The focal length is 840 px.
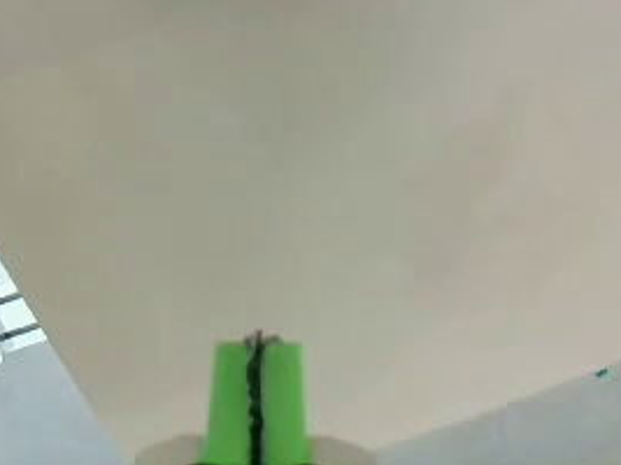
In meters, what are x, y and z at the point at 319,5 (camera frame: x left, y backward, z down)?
(-0.005, -0.369, -0.103)

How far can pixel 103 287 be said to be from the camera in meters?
0.427

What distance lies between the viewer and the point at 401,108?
0.395m

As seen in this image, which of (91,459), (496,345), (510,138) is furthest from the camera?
(91,459)

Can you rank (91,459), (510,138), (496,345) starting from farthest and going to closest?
(91,459), (496,345), (510,138)

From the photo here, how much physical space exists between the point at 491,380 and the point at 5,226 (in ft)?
0.940

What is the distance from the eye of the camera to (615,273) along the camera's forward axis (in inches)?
17.74

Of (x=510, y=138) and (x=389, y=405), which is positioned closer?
(x=510, y=138)

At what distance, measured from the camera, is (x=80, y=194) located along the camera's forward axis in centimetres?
40.2

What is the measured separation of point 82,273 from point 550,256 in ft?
0.819

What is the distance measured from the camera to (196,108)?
0.387 metres

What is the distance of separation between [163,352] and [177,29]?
0.589 ft

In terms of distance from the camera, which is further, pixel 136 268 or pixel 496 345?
pixel 496 345

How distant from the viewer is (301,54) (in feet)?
1.244

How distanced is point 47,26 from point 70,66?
2.2 centimetres

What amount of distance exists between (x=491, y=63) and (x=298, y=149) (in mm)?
103

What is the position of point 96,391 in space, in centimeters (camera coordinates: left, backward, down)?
(12.1, -46.0, 9.3)

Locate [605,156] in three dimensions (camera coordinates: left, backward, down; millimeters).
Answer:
(-155, -416, -37)

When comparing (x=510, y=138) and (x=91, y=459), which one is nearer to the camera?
(x=510, y=138)

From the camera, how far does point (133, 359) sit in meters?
0.451

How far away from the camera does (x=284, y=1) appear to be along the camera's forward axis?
36.6 centimetres

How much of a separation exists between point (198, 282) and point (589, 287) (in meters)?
0.217

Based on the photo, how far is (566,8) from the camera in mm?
378
